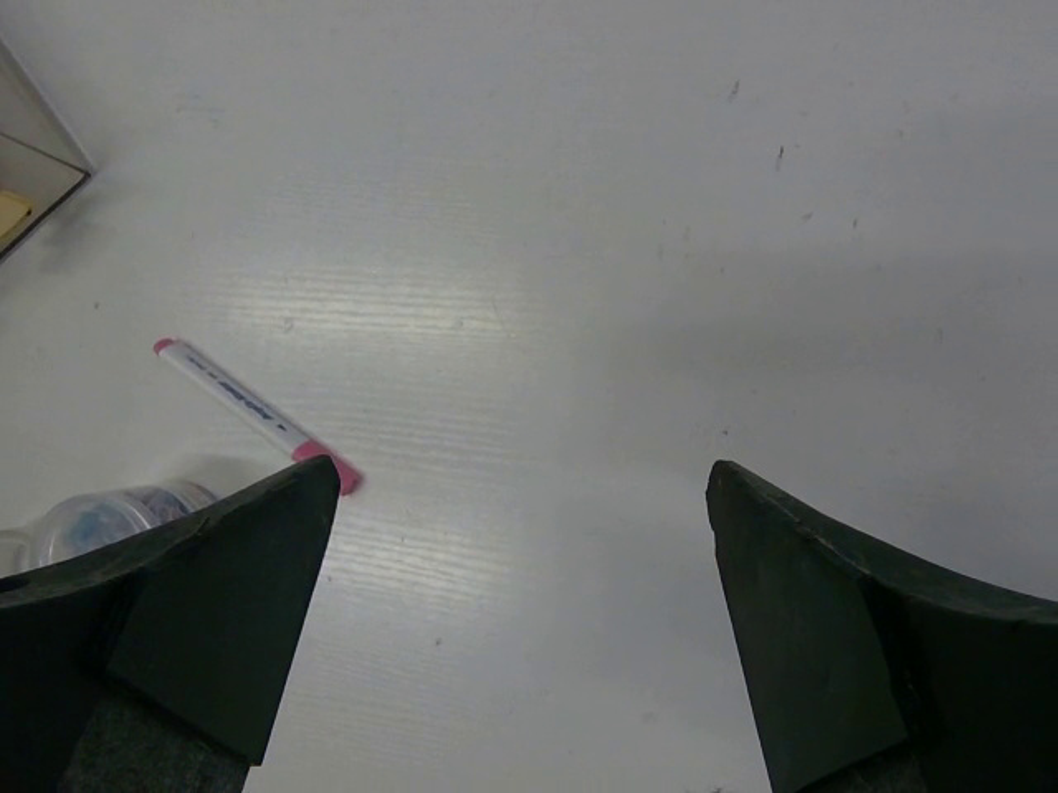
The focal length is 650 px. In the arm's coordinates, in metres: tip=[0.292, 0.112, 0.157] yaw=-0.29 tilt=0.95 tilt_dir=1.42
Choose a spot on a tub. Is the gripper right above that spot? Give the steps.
Tub: pixel (116, 516)
Where the gripper would land: (599, 454)
Offset right in the picture ≈ -0.197 m
Offset up in the picture ≈ -0.025 m
Picture right, in the arm's axes = (cos(yaw), sin(yaw)) = (cos(-0.29), sin(-0.29)) = (0.958, -0.286)
Picture up, in the arm's axes = (-sin(yaw), cos(yaw)) = (0.286, 0.958)
Move = offset right × picture right + offset up × picture up = -0.197 × (0.958, -0.286) + (-0.025) × (0.286, 0.958) = (-0.196, 0.032) m
Target = tip + move = (0.292, 0.112) + (-0.196, 0.032) = (0.096, 0.144) m
Length of the move = √((-0.196)² + 0.032²) = 0.199 m
Lined up (within 0.02 m)? 0.199 ≥ 0.02, so no
